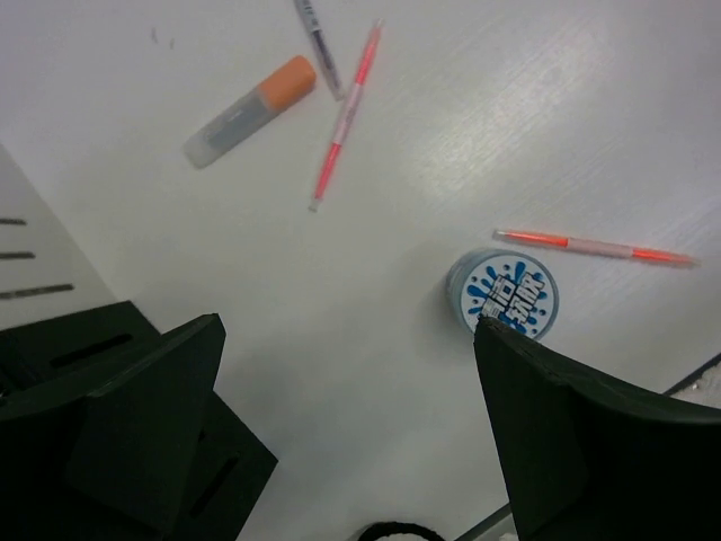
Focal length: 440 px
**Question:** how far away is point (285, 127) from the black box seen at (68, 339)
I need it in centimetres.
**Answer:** 21.6 centimeters

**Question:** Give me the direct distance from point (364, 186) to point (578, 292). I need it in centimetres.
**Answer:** 18.6 centimeters

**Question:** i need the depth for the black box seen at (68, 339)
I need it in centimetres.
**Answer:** 28.8 centimeters

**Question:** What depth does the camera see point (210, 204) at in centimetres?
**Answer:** 36.1 centimeters

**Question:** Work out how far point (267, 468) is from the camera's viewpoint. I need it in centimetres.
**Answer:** 35.3 centimeters

